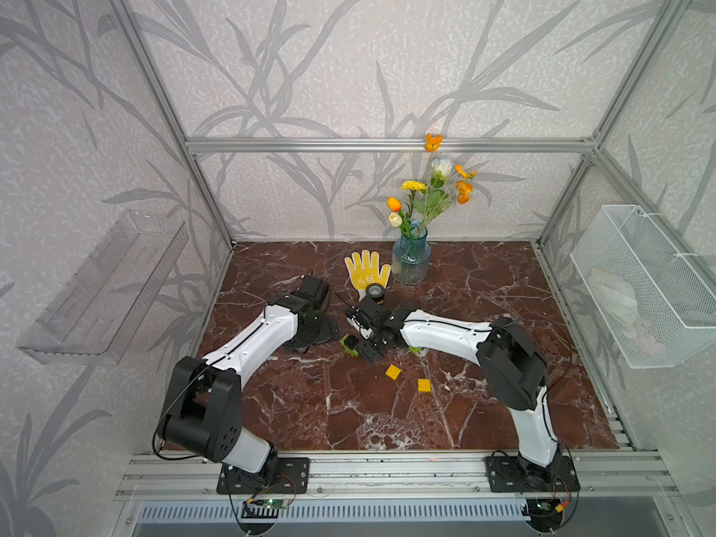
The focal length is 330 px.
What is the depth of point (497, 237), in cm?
128.2
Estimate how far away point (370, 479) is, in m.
0.76
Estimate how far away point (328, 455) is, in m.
0.79
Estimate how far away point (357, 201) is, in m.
1.15
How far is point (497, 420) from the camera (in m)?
0.83
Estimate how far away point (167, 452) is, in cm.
79.9
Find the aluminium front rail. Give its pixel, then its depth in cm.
(335, 476), 76.5 cm
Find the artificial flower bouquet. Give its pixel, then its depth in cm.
(425, 204), 96.8 cm
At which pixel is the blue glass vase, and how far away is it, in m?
(410, 255), 1.040 m
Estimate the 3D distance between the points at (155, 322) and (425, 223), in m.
0.79
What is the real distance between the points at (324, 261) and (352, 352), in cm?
38.1
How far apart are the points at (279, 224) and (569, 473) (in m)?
1.11
